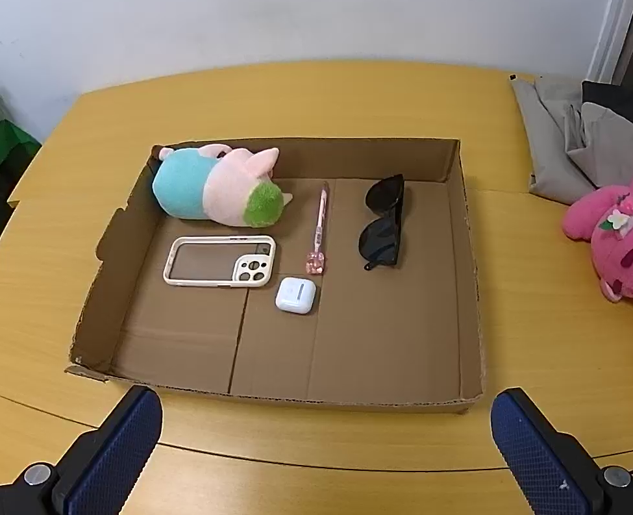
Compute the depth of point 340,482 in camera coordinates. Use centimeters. 37.5
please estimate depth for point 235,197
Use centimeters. 51.1
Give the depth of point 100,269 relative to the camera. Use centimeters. 45.9
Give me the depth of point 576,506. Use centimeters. 6.0
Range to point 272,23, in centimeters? 77.5
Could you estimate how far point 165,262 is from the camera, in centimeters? 55.1
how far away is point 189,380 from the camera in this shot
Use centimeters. 45.6
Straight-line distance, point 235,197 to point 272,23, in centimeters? 51.2
